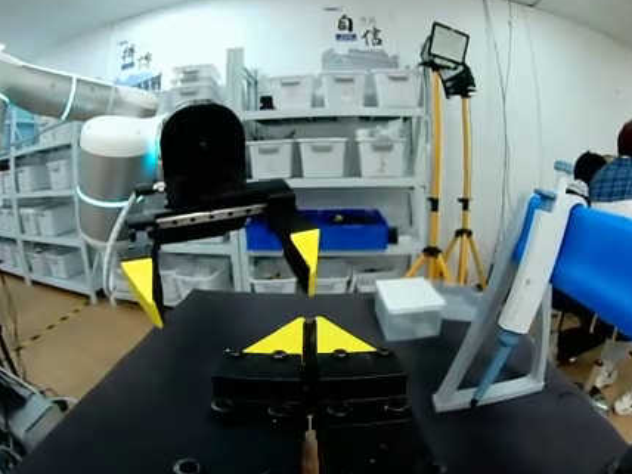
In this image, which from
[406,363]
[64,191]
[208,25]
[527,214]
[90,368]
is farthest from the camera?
[208,25]

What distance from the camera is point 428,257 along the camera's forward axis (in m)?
1.76

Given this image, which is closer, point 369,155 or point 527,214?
point 527,214

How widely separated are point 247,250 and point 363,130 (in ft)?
3.31

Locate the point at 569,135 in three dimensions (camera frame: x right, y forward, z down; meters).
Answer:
(2.360, 2.063, -0.873)

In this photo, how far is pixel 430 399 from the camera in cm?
35.4

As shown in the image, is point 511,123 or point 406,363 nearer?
point 406,363

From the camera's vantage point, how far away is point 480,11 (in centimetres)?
188.4

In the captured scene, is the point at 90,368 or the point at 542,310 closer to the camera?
the point at 542,310

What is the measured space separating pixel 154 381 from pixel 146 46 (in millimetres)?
2908

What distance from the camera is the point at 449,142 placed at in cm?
213.7

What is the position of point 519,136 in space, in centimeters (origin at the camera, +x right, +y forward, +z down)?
(171.7, 211.9, -80.2)

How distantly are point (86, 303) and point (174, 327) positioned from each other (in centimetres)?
231.5

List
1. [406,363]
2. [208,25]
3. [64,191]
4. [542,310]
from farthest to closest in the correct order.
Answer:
[208,25] → [64,191] → [406,363] → [542,310]

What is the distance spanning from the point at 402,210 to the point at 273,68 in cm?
148.9

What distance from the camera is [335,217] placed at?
2084mm

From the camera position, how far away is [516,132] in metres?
2.11

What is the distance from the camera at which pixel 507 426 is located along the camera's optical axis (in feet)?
0.89

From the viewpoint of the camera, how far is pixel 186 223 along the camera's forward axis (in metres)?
0.23

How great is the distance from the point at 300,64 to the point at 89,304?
262.6cm

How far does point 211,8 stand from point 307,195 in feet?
6.10

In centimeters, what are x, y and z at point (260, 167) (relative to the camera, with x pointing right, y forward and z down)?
(-33.7, 184.4, -42.0)

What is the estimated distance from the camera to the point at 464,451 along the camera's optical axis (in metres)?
0.26
